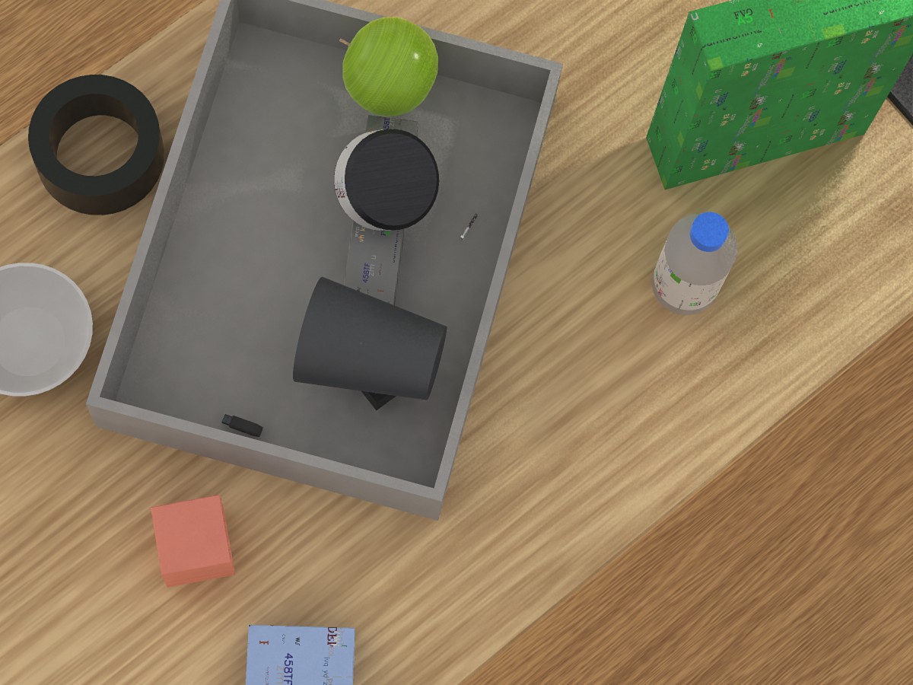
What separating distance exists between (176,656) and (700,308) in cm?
53.4

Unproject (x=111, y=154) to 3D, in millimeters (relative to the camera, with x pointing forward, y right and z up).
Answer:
(1890, -303, 166)

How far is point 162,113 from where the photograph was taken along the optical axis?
1903 mm

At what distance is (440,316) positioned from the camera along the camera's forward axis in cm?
185.8

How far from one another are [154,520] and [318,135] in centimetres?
38.4

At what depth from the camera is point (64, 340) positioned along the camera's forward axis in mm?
1835

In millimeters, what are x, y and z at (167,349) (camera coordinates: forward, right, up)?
(1838, -247, -6)

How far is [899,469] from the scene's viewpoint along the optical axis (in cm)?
251.7

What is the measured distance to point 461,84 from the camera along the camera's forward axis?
1921 mm

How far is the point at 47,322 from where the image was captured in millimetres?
1839

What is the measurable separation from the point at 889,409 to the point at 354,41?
3.262 ft

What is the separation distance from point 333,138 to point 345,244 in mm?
100

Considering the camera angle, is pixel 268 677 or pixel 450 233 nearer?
pixel 268 677

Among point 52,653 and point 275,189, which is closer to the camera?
point 52,653

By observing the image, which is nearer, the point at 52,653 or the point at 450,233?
the point at 52,653

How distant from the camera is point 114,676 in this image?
1.760 meters

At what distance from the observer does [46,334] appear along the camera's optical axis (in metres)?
1.836
